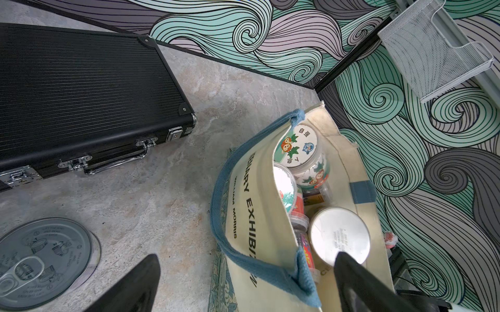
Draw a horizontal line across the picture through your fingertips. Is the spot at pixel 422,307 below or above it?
below
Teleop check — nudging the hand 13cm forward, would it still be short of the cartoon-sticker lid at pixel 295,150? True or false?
true
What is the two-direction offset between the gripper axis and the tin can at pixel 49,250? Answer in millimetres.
left 194, down 65
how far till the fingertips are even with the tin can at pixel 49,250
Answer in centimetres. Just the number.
5
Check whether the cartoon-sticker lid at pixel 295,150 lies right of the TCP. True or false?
true
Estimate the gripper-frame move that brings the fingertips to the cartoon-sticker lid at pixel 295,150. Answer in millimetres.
right 79, down 27, forward 195
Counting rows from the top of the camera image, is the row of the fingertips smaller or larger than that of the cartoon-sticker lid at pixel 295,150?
larger
